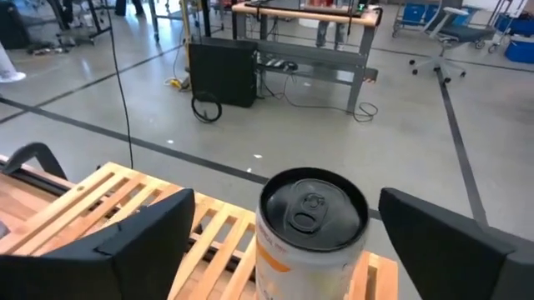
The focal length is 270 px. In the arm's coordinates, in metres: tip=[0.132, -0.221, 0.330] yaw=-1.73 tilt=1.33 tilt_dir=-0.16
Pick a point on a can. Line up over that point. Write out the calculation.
Can: at (312, 212)
Spot straight below the gripper: (287, 237)
Error right in the picture ≈ 0.013 m
Error up in the picture ≈ 0.014 m
Picture right, in the arm's axes = (cos(yaw), sin(yaw)) = (cos(-1.73), sin(-1.73)) = (-0.159, -0.987)
Picture up, in the arm's axes = (-sin(yaw), cos(yaw)) = (0.987, -0.159)
Move = error right * picture right + error up * picture up = 0.013 * (-0.159, -0.987) + 0.014 * (0.987, -0.159) = (0.012, -0.015) m
Goal = tip + move = (0.132, -0.221) + (0.012, -0.015) = (0.144, -0.236) m
Length of the move = sqrt(0.012^2 + (-0.015)^2) = 0.019 m
Already lined up (within 0.02 m)? 0.019 < 0.02, so yes
